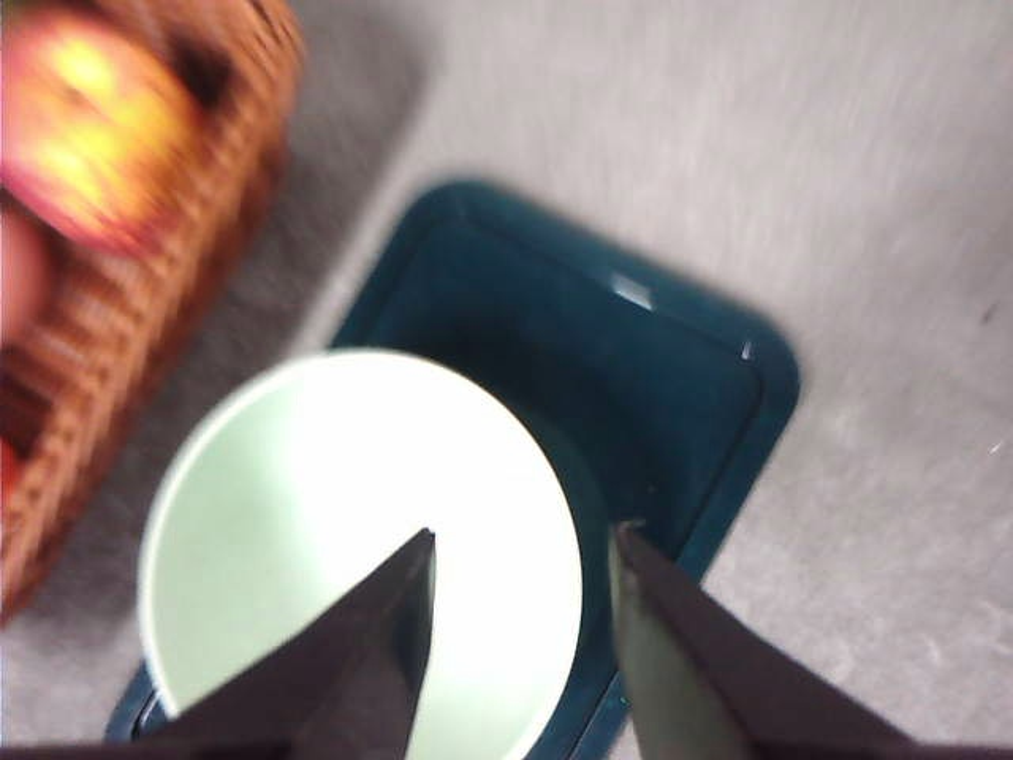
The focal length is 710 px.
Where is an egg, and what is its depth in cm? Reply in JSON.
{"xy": [26, 262], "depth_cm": 27.5}
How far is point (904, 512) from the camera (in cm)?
23.8
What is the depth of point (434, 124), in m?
0.29
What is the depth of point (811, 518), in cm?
24.3
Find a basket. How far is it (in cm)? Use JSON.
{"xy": [68, 420], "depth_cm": 22.5}
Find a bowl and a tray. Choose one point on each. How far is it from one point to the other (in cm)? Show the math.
Bowl: at (342, 452), depth ≈ 24.1 cm
Tray: at (656, 388), depth ≈ 25.4 cm
Offset in the image plane ≈ 11.0 cm
Depth offset = 25.4 − 24.1 = 1.3 cm
Distance = √(offset in the image plane² + depth offset²) = √(11.0² + 1.3²) = 11.1 cm
